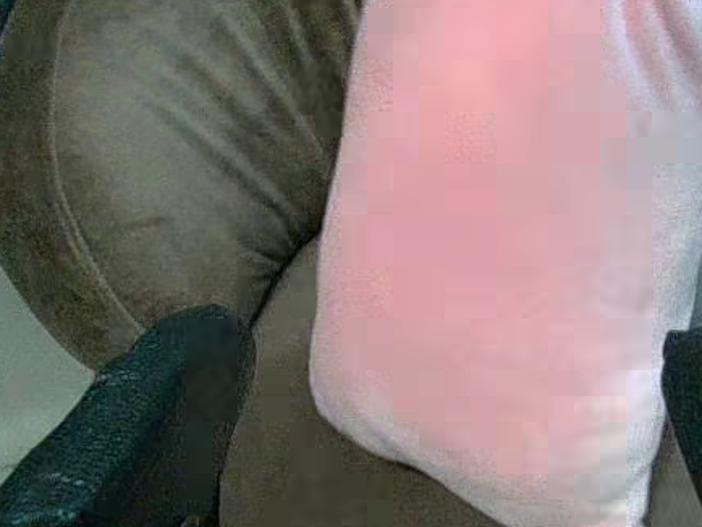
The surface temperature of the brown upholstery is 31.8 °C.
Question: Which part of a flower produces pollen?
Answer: The anther

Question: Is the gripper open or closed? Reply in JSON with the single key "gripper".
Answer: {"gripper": "open"}

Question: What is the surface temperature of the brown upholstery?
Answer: The surface temperature of the brown upholstery is 31.8 °C.

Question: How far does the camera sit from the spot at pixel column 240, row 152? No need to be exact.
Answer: Roughly 629 mm

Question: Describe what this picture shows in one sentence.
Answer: A gripper's dark fingers are spread on either side of a soft pink and white pillow resting on brown cushioned furniture.

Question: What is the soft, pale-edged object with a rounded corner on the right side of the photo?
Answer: A pillow

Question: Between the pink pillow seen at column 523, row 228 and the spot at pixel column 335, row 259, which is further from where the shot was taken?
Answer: The spot at pixel column 335, row 259

